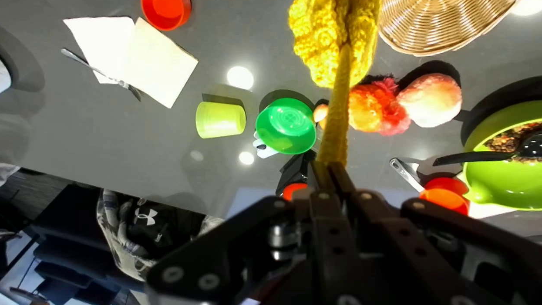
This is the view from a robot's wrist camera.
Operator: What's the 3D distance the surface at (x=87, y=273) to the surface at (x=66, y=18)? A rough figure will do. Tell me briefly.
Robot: My estimate is 260 centimeters.
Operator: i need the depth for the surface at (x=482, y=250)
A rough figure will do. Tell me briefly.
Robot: Roughly 10 centimeters.
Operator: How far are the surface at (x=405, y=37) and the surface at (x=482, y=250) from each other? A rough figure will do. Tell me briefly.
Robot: About 40 centimeters.
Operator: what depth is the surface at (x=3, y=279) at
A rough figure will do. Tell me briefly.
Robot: 440 centimeters from the camera.
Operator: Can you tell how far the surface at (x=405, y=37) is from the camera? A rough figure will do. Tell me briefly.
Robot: 44 centimeters.
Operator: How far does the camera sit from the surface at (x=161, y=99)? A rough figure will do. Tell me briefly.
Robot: That's 72 centimeters.
